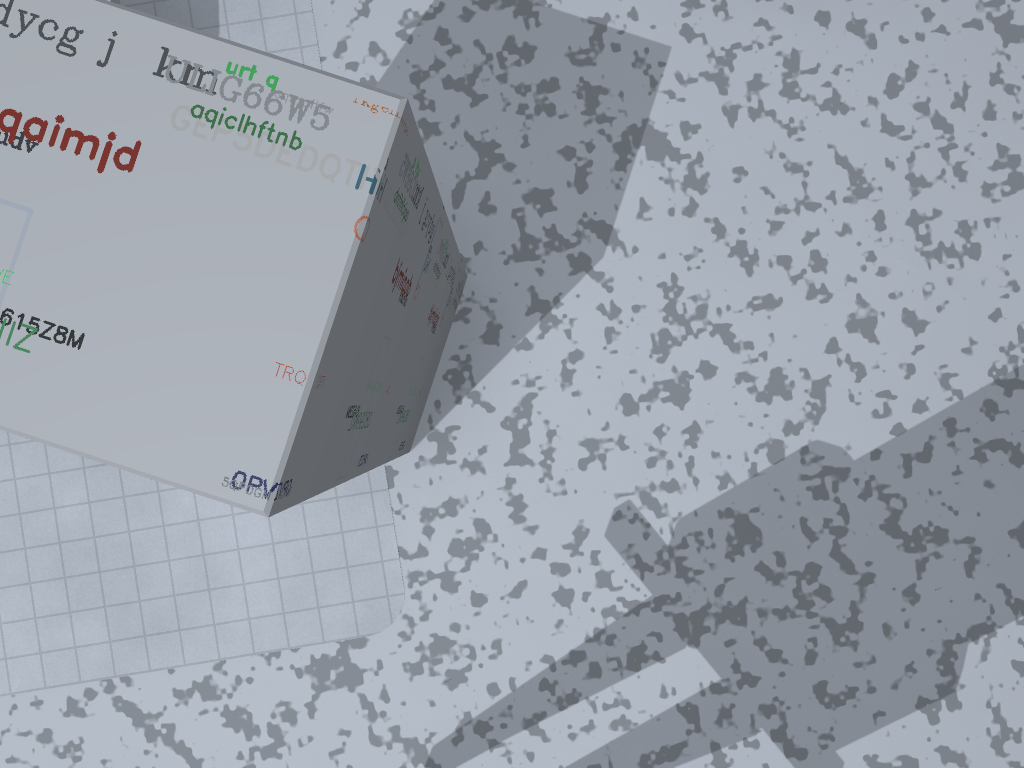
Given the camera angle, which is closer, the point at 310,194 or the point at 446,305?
the point at 310,194

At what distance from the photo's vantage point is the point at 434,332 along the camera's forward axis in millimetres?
269

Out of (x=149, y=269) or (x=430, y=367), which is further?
(x=430, y=367)

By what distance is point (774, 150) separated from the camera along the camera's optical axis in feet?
1.044

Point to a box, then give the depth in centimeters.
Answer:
(211, 257), 13.1 centimeters

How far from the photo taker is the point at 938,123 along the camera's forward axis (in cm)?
31.8

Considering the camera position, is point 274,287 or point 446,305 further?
point 446,305

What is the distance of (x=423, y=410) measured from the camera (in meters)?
0.314

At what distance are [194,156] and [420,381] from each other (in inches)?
5.83

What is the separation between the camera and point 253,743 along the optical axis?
1.026ft

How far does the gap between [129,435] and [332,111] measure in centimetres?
5.7

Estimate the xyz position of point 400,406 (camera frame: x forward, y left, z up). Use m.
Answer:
(0.245, 0.031, -0.006)

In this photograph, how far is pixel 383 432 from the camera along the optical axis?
0.745ft

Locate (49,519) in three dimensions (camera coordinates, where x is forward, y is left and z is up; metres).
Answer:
(0.314, 0.165, -0.048)

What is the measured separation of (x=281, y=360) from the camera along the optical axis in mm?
130

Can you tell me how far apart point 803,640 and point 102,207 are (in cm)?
27.3

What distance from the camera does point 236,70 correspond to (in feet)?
0.431

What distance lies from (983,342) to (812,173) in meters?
0.086
